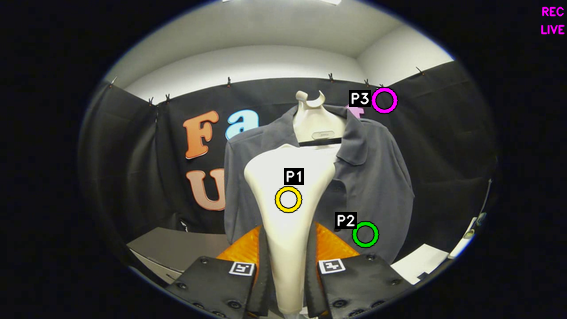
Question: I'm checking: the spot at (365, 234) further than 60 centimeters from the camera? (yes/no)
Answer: no

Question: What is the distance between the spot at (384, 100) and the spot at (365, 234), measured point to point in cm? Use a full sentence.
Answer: The straight-line distance between the spot at (384, 100) and the spot at (365, 234) is 149.1 centimeters.

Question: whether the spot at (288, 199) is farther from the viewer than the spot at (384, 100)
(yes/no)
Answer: no

